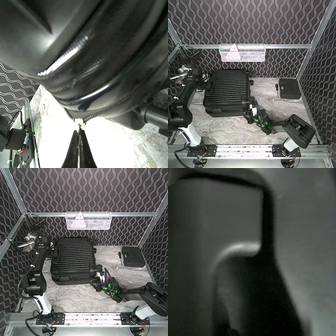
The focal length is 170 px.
| depth at the spot at (320,226) | 0.09 m |
| Euclidean the spot at (333,189)–the spot at (292,221) | 0.02 m |
| the spot at (317,219) depth estimate | 0.09 m |
| distance camera to the spot at (288,205) | 0.08 m |
